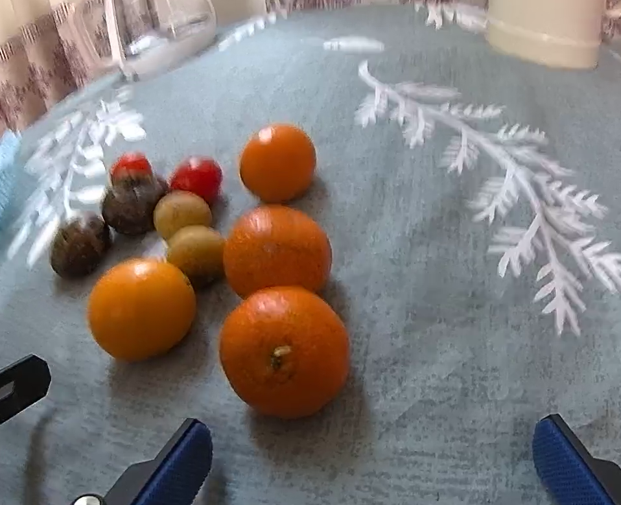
estimated 3D distance, the surface at x=600, y=90 to the surface at x=520, y=251 (centimetres):
23
depth at the surface at x=233, y=454 (centimetres):
11
distance from the surface at x=461, y=486 to the surface at x=188, y=102 (centimetres):
35
less depth (the surface at x=520, y=251 vs the surface at x=163, y=463):
surface at x=163, y=463
